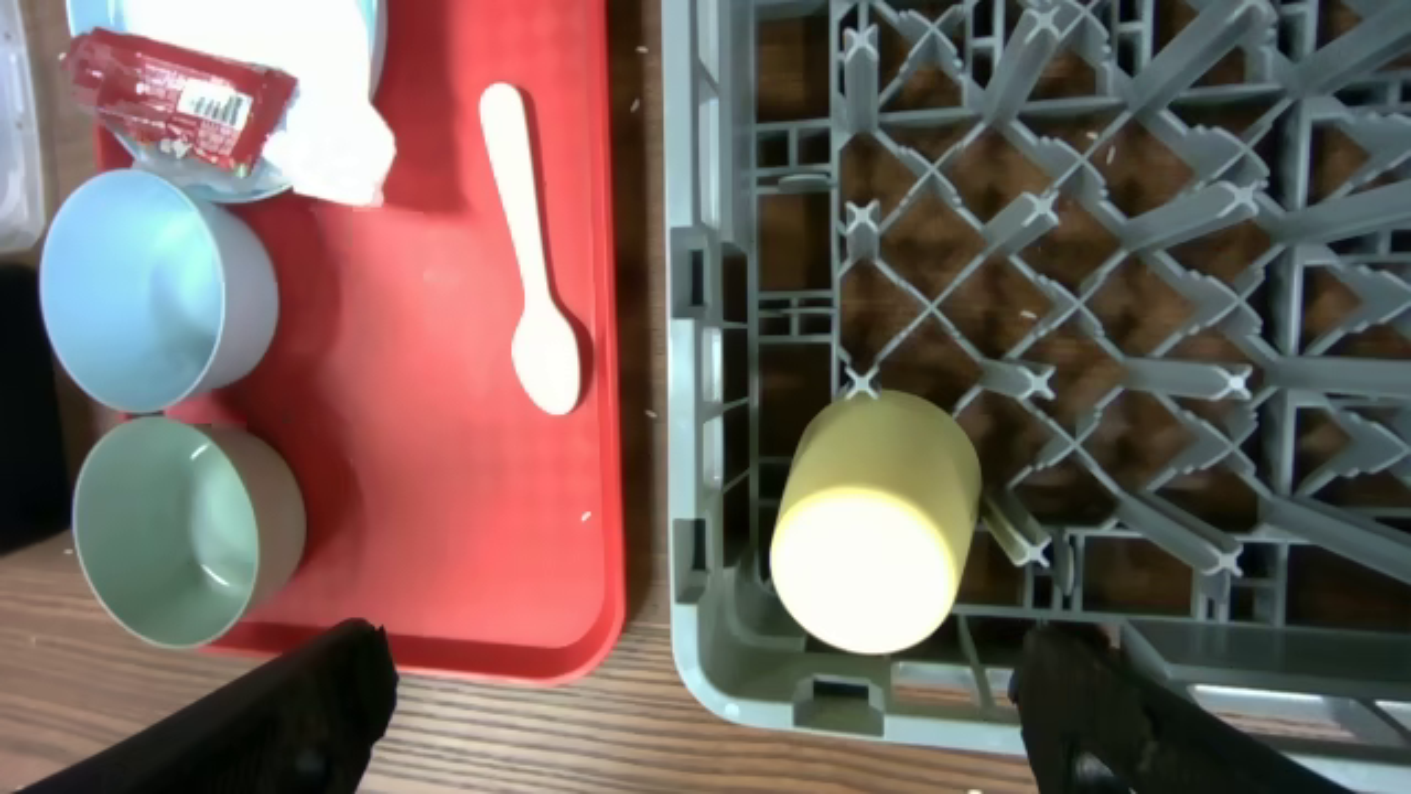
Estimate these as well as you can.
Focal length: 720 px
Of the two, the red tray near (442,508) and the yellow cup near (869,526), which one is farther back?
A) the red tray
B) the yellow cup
A)
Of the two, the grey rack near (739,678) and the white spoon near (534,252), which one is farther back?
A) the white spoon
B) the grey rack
A)
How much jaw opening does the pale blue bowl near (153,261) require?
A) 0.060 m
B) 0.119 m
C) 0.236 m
B)
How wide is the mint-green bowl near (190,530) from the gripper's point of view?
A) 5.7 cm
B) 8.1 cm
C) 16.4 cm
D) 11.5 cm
D)
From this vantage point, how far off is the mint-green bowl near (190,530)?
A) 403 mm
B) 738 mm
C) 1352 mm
A)
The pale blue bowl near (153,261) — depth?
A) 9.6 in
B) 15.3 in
B)
